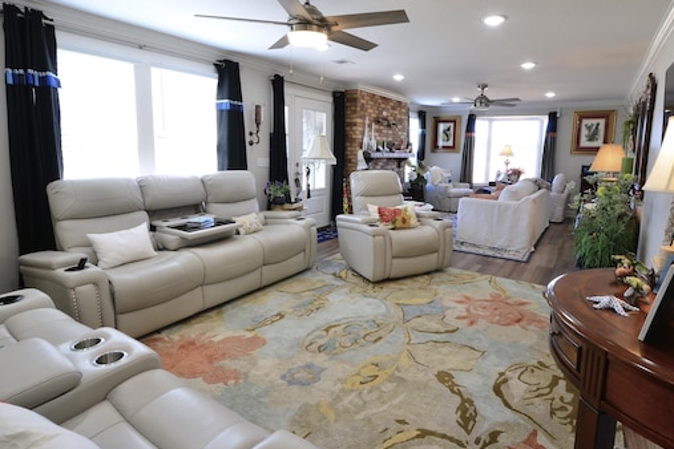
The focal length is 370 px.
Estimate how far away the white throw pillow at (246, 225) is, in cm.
377.3
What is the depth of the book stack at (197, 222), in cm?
333.4
